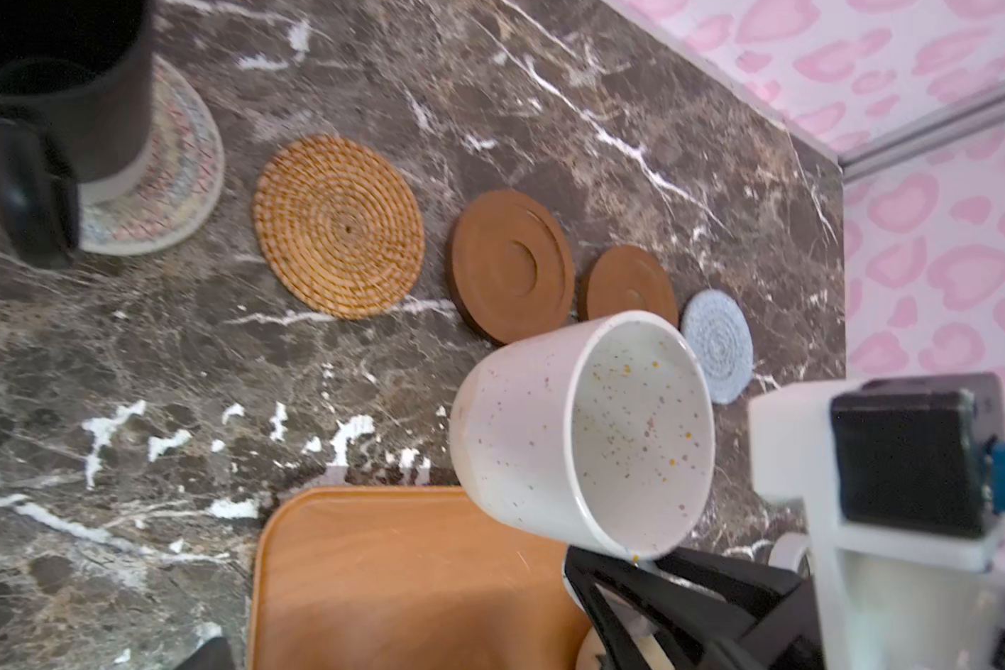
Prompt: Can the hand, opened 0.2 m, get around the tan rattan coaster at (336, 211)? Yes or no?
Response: yes

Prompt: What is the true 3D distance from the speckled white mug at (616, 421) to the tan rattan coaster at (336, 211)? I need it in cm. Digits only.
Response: 20.4

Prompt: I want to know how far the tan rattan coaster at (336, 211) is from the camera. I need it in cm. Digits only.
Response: 29.6

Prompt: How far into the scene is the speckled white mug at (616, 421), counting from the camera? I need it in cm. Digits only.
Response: 24.6

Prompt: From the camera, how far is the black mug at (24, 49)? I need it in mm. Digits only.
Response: 219

